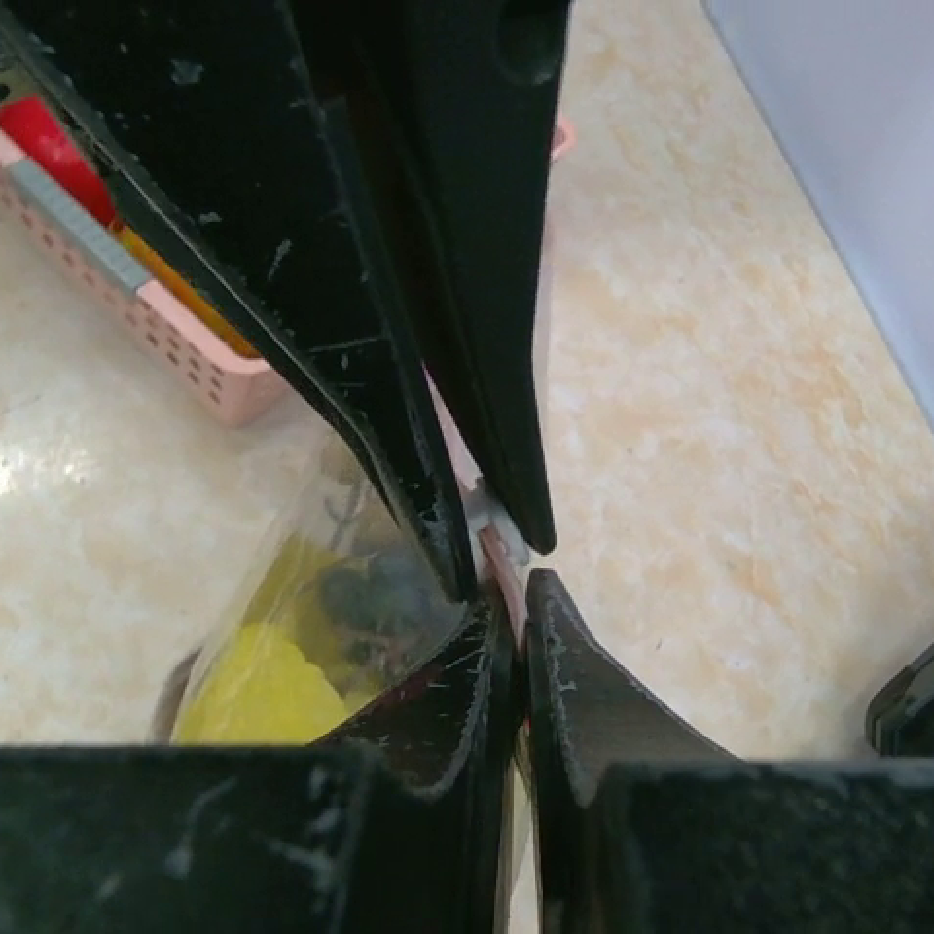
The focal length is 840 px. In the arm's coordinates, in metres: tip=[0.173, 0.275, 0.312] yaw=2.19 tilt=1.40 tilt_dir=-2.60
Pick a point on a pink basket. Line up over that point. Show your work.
Pink basket: at (228, 380)
Where the gripper would land: (259, 809)
Error right in the image ≈ -0.053 m
Error up in the image ≈ 0.183 m
Image right, in the arm's axes = (cos(yaw), sin(yaw)) = (cos(2.19), sin(2.19)) = (-0.580, 0.814)
Image up, in the arm's axes = (-sin(yaw), cos(yaw)) = (-0.814, -0.580)
Move = error right * image right + error up * image up = -0.053 * (-0.580, 0.814) + 0.183 * (-0.814, -0.580) = (-0.118, -0.149) m
Goal = tip + move = (0.173, 0.275) + (-0.118, -0.149) = (0.055, 0.126) m
Length of the move = sqrt((-0.118)^2 + (-0.149)^2) = 0.190 m
Lined up before the move (within 0.02 m)? 0.190 >= 0.02, so no
